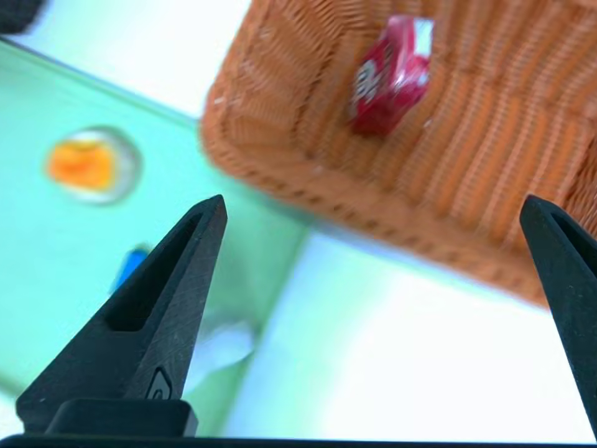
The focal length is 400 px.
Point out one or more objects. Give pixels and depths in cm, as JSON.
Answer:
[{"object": "red drink carton", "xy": [390, 73], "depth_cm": 23.6}]

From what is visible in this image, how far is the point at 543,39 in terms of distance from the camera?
26.5 centimetres

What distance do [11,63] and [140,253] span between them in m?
0.225

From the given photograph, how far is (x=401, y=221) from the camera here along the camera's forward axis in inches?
9.97

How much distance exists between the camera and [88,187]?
337 millimetres

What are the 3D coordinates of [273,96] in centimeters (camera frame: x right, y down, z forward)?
(-1.8, -9.5, 30.6)

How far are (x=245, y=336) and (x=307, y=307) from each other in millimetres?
55

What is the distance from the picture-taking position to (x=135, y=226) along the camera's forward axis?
0.360m

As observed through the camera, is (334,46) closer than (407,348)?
No

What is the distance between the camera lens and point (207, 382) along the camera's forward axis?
0.334 meters

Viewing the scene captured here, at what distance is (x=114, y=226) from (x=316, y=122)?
0.638 feet

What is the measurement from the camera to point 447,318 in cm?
31.1

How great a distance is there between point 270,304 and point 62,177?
0.637 ft

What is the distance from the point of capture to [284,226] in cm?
33.9

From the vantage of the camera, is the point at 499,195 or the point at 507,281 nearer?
the point at 507,281

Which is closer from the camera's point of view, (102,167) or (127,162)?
(102,167)

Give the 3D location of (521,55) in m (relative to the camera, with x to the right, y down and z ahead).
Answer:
(0.165, -0.125, 0.283)

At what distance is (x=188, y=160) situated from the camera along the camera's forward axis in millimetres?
359
